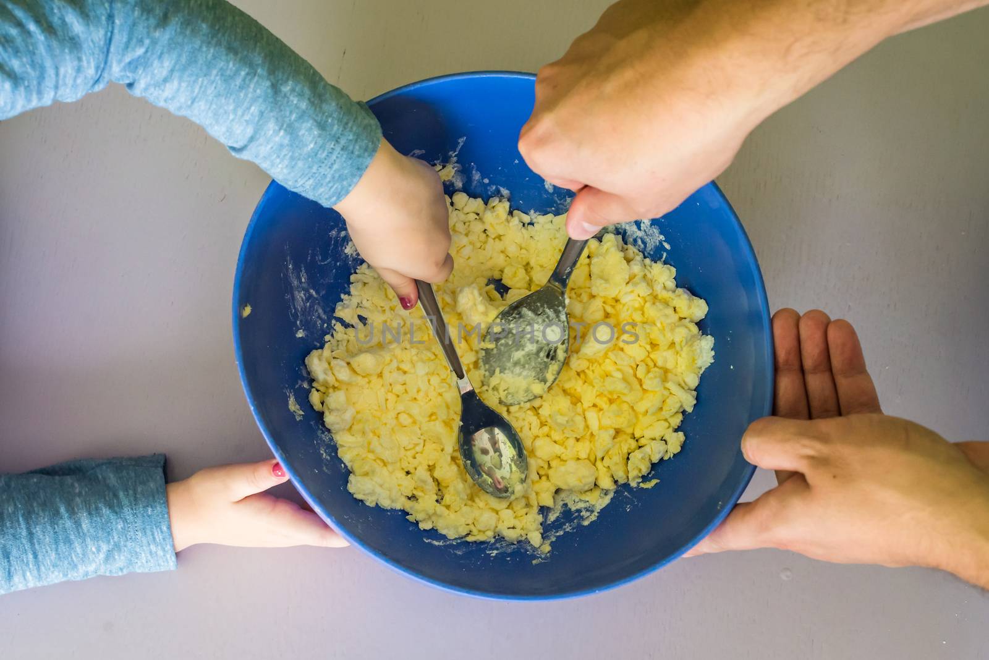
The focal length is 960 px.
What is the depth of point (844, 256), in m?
0.580
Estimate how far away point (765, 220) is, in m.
0.585
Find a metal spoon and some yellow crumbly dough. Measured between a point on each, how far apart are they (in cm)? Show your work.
Metal spoon: at (479, 420), depth ≈ 53.6 cm
Yellow crumbly dough: at (552, 427), depth ≈ 55.0 cm
Difference in the image plane ≈ 4.2 cm
Depth difference = 55.0 - 53.6 = 1.4 cm
Distance = sqrt(difference in the image plane^2 + depth difference^2) = sqrt(4.2^2 + 1.4^2) = 4.4 cm
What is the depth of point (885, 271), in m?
0.579
